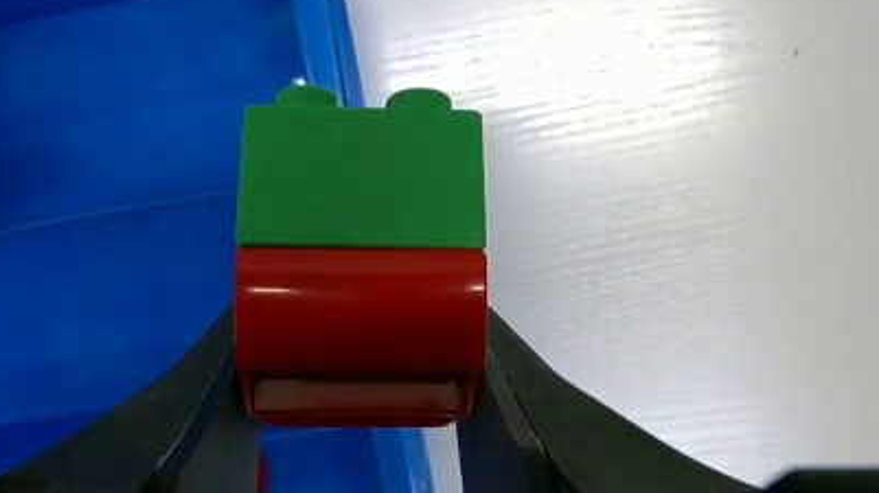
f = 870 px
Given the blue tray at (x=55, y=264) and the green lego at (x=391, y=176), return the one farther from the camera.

The blue tray.

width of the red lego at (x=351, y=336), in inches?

1.2 inches.

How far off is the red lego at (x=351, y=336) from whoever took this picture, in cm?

10.7 centimeters.

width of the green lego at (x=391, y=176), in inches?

0.7 inches.

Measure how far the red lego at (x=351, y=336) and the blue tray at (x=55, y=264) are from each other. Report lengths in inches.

10.7 inches.

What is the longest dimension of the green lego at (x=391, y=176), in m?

0.031 meters.

